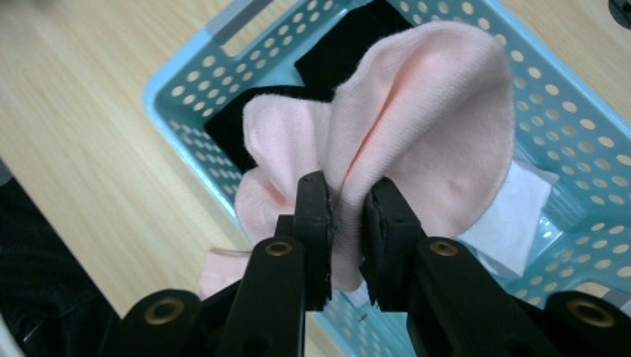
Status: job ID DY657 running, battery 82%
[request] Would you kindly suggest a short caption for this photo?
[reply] Gripper holding pink fabric over a blue basket
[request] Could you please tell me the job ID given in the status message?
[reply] DY657
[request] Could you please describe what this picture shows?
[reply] A black two-jawed gripper holds a piece of soft pink fabric, which looks like a sock, above a light blue perforated basket containing black and white folded cloth items on a light wooden surface.
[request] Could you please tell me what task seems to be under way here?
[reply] Handling socks at a basket
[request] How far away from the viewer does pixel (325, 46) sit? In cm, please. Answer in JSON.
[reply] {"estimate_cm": 27.4}
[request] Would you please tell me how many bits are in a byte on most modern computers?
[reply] Eight bits
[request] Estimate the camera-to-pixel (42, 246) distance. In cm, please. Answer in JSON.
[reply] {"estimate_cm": 35.3}
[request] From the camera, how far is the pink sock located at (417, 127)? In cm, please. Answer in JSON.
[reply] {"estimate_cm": 8.6}
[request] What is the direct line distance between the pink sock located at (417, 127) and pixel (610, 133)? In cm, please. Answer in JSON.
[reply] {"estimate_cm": 18.1}
